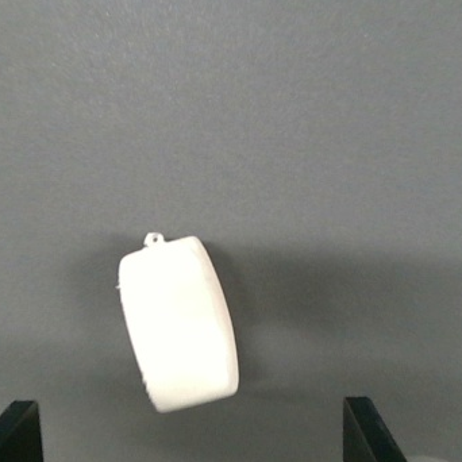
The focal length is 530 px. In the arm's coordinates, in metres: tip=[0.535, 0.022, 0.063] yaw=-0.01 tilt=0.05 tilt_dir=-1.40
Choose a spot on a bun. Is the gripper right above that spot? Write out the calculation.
Bun: at (181, 324)
Going straight down, the gripper lands at: (197, 398)
Offset right in the picture ≈ -0.005 m
Offset up in the picture ≈ 0.028 m
Picture right, in the arm's axes = (cos(yaw), sin(yaw)) = (cos(-0.01), sin(-0.01)) = (1.000, -0.010)
Picture up, in the arm's axes = (-sin(yaw), cos(yaw)) = (0.010, 1.000)
Move = offset right × picture right + offset up × picture up = -0.005 × (1.000, -0.010) + 0.028 × (0.010, 1.000) = (-0.005, 0.028) m
Target = tip + move = (0.535, 0.022) + (-0.005, 0.028) = (0.530, 0.050) m
Length of the move = √((-0.005)² + 0.028²) = 0.028 m
Lined up (within 0.02 m)? 0.028 ≥ 0.02, so no
